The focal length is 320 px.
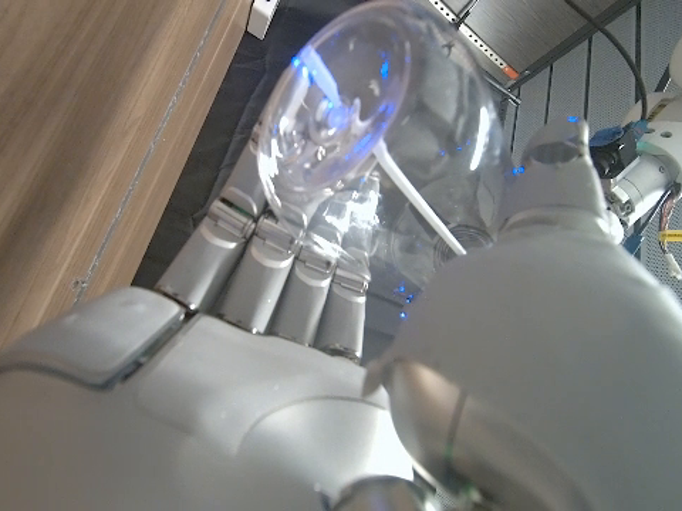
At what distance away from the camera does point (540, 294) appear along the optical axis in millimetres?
58

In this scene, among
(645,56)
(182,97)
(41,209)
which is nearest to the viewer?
(41,209)

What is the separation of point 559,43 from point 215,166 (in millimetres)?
2746

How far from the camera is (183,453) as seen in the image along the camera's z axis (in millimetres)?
51

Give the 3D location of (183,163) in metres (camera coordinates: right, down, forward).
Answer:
(-0.345, -0.185, 0.665)

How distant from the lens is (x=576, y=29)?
231.0cm

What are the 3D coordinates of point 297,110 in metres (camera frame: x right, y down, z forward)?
(-0.015, -0.045, 0.106)

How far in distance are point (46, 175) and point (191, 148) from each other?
52.0cm

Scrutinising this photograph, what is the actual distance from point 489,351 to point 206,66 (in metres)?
0.633

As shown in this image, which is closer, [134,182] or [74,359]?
[74,359]

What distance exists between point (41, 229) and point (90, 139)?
76 millimetres

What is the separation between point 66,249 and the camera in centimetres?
26.8

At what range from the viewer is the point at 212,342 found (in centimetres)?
7.1

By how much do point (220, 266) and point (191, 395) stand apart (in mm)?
43

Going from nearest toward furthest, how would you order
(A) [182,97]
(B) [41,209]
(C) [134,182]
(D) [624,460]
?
(D) [624,460] < (B) [41,209] < (C) [134,182] < (A) [182,97]

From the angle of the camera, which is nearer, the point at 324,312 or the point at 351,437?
the point at 351,437

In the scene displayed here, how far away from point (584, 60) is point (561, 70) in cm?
13.3

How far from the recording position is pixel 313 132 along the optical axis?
0.107 metres

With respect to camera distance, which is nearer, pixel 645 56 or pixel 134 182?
pixel 134 182

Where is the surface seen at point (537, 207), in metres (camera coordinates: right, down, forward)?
(0.046, -0.010, 0.080)

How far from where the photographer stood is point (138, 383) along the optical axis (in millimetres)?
56

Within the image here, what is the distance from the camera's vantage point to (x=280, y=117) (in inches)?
4.18

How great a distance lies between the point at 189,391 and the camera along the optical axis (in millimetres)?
59
